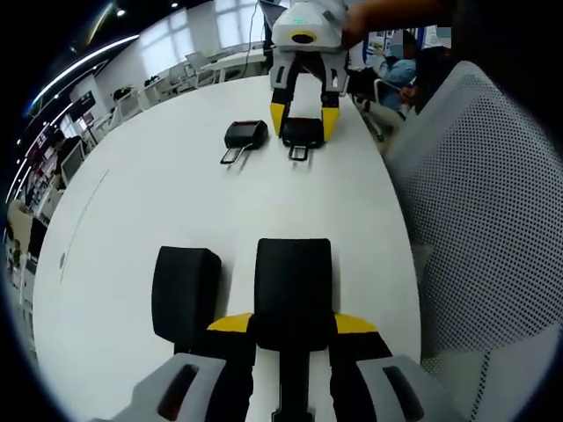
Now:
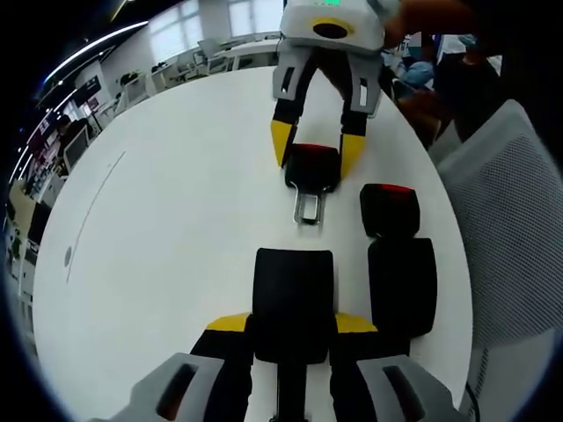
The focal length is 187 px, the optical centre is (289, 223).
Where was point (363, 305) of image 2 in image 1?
hidden
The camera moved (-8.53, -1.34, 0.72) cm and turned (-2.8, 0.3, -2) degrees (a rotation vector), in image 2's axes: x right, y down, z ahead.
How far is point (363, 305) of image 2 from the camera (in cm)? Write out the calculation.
In image 1: hidden, so can't triangulate
Depth by eye ≈ 12.8 cm
